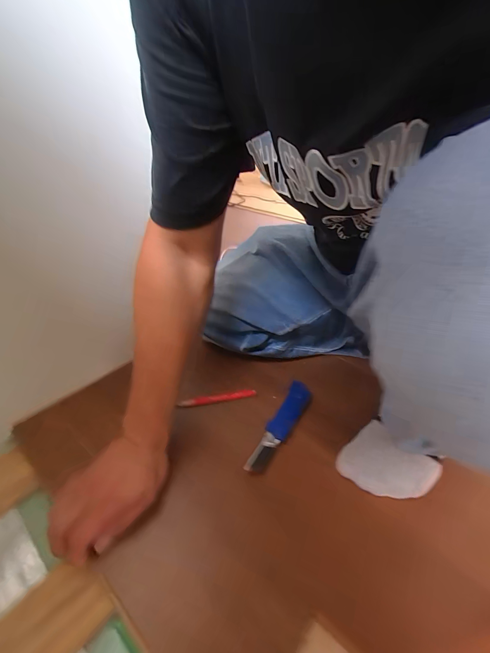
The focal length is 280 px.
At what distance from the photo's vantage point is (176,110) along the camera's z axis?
248 mm

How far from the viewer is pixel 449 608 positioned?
1.220ft

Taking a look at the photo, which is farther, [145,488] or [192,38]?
[145,488]

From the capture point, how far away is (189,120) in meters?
0.251

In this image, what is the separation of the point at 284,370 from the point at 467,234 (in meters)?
0.524

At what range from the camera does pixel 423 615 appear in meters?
0.373

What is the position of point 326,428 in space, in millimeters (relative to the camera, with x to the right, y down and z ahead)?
(172, 214, 598)

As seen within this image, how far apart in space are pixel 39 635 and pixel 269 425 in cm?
31.8

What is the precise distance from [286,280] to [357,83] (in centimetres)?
35.0

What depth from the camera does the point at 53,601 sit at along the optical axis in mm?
285

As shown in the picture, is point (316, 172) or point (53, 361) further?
point (53, 361)

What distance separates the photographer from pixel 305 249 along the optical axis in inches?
19.08

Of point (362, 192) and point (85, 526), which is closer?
point (362, 192)

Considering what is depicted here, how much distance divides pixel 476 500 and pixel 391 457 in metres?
0.206

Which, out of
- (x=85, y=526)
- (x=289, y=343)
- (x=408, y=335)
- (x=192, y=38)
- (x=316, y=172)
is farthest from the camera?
(x=289, y=343)

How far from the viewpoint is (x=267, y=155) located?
0.246 meters

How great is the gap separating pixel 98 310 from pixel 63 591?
1.008 feet

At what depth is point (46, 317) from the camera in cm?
28.7

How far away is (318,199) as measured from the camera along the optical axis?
0.212 metres

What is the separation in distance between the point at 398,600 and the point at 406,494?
0.176 metres

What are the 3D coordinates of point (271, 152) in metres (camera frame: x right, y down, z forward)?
(0.023, -0.147, 0.240)

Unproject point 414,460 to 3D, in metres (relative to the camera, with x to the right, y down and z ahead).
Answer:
(0.220, 0.174, 0.369)

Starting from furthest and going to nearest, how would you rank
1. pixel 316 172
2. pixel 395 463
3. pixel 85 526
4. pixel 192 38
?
1. pixel 395 463
2. pixel 85 526
3. pixel 192 38
4. pixel 316 172
